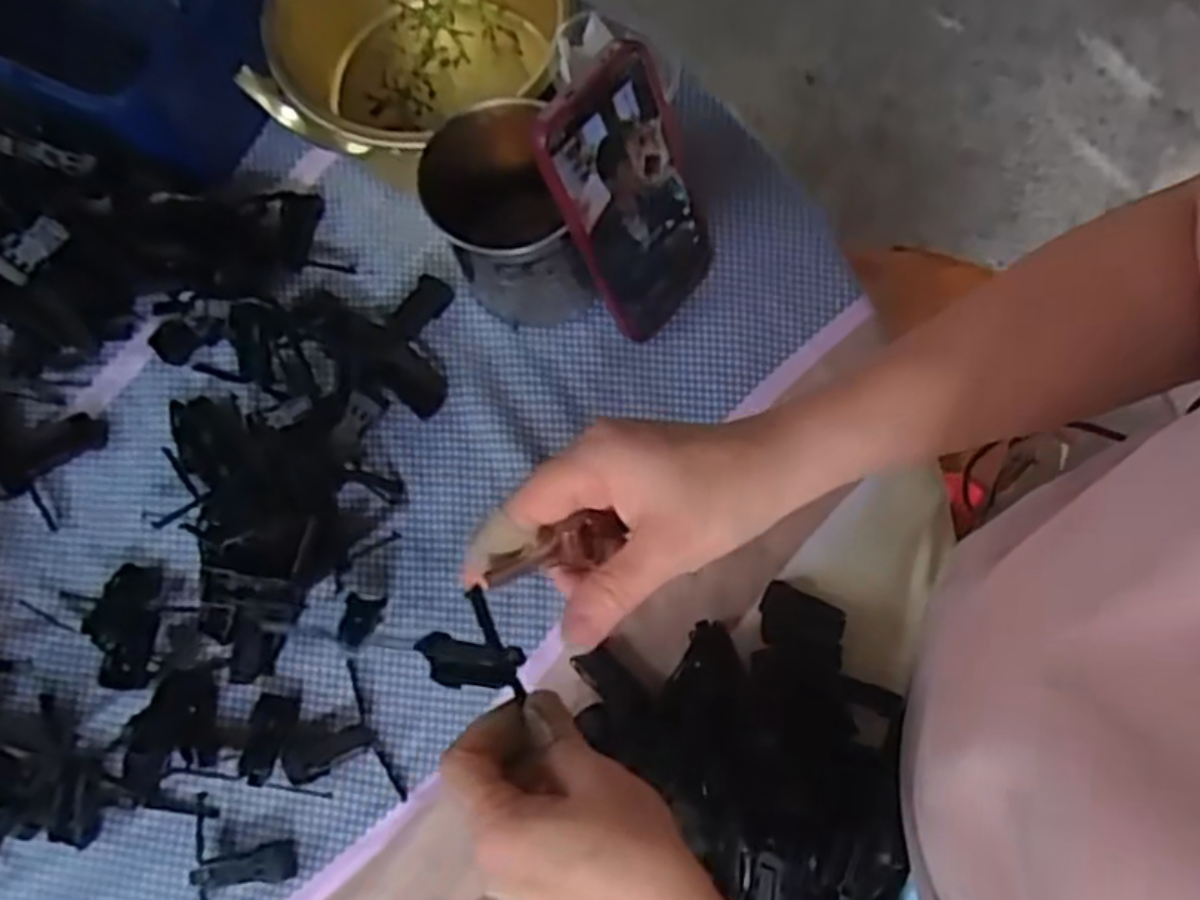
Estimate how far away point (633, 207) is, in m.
0.49
